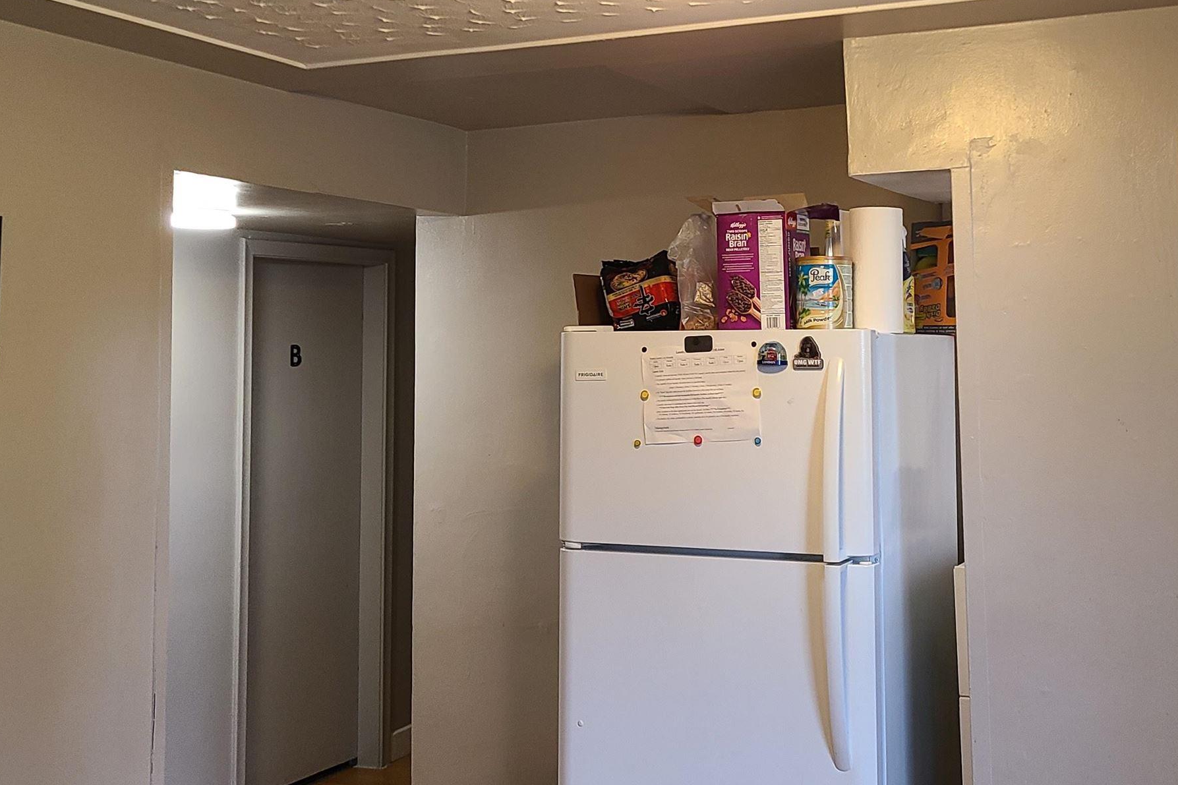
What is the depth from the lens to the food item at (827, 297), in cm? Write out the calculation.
Edge pixels: (823, 256), (823, 329)
True size across the line of sight: about 16.3 cm
Size in the image = 329 - 256 = 73 px
Focal length: about 1520 px
Distance = focal length * true size / size in the image = 1520 * 16.3 / 73 = 339.4 cm
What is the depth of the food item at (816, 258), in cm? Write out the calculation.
Edge pixels: (817, 204), (821, 328)
True size across the line of sight: about 29.1 cm
Size in the image = sqrt((821 - 817)^2 + (328 - 204)^2) = 124 px
Distance = focal length * true size / size in the image = 1520 * 29.1 / 124 = 356.7 cm
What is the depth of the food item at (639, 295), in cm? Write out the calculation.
Edge pixels: (600, 289), (677, 289)
True size across the line of sight: about 18.2 cm
Size in the image = 677 - 600 = 77 px
Distance = focal length * true size / size in the image = 1520 * 18.2 / 77 = 359.3 cm
